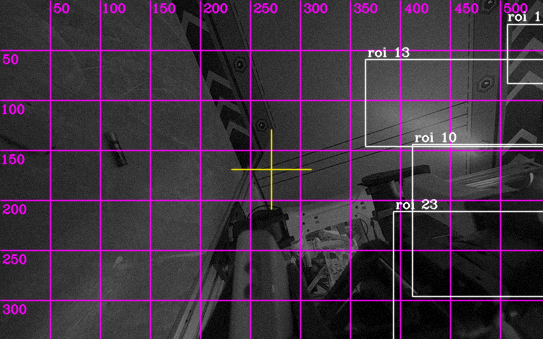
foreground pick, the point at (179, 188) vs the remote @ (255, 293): The remote @ (255, 293).
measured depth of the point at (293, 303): 7.5 cm.
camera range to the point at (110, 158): 24.4 cm.
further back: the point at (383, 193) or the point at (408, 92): The point at (408, 92).
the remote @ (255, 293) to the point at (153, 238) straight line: 26.8 cm.
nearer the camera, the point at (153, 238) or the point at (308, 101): The point at (153, 238).
